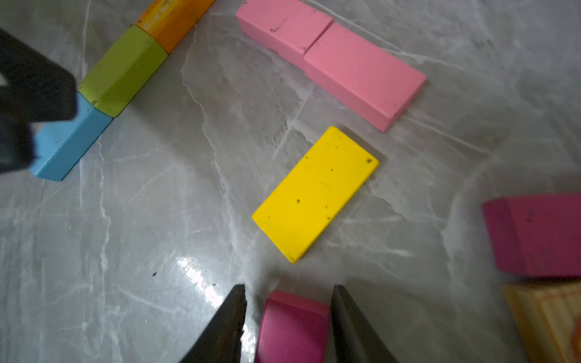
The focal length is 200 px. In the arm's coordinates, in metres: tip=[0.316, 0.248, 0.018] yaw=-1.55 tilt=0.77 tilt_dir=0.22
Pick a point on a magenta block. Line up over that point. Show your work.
Magenta block: at (294, 327)
Where the gripper would land: (289, 297)
Offset right in the picture ≈ 0.004 m
Offset up in the picture ≈ -0.008 m
Picture right, in the arm's axes = (cos(yaw), sin(yaw)) = (cos(-1.55), sin(-1.55)) = (0.021, -1.000)
Picture up, in the arm's axes = (-sin(yaw), cos(yaw)) = (1.000, 0.021)
Move = offset right · picture right + offset up · picture up = 0.004 · (0.021, -1.000) + (-0.008) · (1.000, 0.021) = (-0.008, -0.004) m
New position = tip + move = (0.316, 0.248) + (-0.008, -0.004) = (0.308, 0.244) m
Length of the move = √((-0.008)² + (-0.004)²) = 0.009 m
Lined up before the move (within 0.02 m)? 0.009 < 0.02, so yes
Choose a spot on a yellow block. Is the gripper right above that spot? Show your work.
Yellow block: at (314, 194)
Where the gripper would land: (289, 297)
Offset right in the picture ≈ 0.014 m
Offset up in the picture ≈ 0.044 m
Picture right, in the arm's axes = (cos(yaw), sin(yaw)) = (cos(-1.55), sin(-1.55)) = (0.021, -1.000)
Picture up, in the arm's axes = (-sin(yaw), cos(yaw)) = (1.000, 0.021)
Move = offset right · picture right + offset up · picture up = 0.014 · (0.021, -1.000) + 0.044 · (1.000, 0.021) = (0.044, -0.013) m
New position = tip + move = (0.316, 0.248) + (0.044, -0.013) = (0.360, 0.235) m
Length of the move = √(0.044² + (-0.013)²) = 0.046 m
Lined up (within 0.02 m)? 0.046 ≥ 0.02, so no
